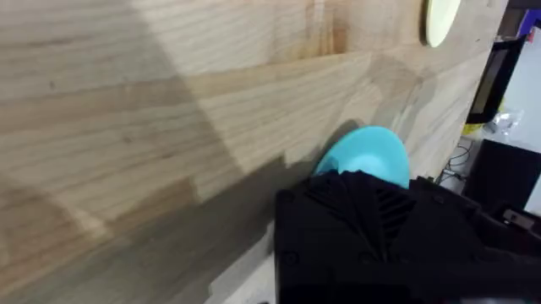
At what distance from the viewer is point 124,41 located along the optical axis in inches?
3.24

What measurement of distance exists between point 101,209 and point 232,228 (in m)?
0.068

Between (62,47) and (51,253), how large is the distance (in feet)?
0.181

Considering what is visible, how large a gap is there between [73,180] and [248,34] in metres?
0.077

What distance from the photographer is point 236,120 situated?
127 millimetres

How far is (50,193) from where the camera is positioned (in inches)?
3.13

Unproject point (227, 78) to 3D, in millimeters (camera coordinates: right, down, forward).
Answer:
(-15, -29, 115)

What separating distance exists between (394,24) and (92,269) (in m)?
0.241

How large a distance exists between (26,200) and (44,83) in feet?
0.096

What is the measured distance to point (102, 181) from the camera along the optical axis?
0.090 metres

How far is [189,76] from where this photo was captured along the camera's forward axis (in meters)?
0.102

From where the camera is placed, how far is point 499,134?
209.0cm

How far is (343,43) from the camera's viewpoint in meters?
0.178

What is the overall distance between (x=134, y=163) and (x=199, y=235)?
0.049 meters

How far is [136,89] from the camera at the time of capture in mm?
89

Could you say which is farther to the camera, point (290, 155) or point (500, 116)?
point (500, 116)

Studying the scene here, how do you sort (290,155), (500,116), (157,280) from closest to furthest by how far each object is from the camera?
(157,280), (290,155), (500,116)

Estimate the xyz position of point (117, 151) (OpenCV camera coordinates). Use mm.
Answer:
(-44, -1, 90)

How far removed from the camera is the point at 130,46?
0.084 m

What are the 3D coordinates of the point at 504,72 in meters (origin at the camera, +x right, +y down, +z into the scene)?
(0.890, -0.313, 1.160)

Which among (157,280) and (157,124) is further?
(157,280)

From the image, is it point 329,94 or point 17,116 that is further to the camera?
point 329,94

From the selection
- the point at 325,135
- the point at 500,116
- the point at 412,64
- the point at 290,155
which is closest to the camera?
the point at 290,155
